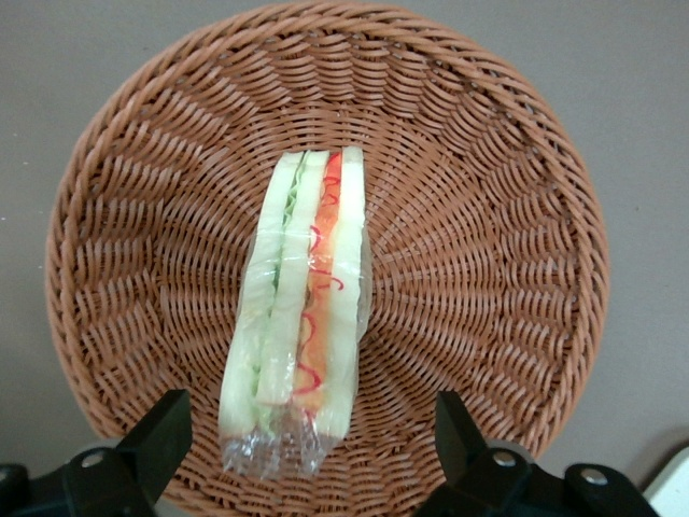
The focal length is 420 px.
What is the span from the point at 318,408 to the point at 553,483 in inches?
3.15

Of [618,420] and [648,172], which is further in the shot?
[618,420]

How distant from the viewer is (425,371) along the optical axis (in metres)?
0.266

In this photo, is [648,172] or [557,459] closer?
[648,172]

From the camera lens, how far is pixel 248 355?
0.521ft

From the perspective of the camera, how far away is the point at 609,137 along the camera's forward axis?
262mm

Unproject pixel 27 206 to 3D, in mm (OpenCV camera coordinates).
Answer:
(-201, -36, 260)

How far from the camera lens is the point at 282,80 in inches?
8.88

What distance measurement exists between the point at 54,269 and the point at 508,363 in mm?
259

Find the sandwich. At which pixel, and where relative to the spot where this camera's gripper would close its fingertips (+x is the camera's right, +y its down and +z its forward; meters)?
(307, 311), offset (-0.004, -0.033, 0.005)

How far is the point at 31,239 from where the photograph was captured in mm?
263

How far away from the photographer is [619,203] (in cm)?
26.8

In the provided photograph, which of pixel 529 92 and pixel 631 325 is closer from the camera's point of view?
pixel 529 92

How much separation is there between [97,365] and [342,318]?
153mm

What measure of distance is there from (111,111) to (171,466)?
0.549ft

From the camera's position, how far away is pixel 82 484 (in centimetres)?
9.7

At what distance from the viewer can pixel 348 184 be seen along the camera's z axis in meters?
0.206

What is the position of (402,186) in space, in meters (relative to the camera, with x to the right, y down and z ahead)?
(0.032, -0.046, 0.248)

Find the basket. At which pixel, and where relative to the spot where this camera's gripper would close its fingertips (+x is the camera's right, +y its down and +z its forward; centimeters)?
(483, 217), offset (9.4, -8.1, 8.8)
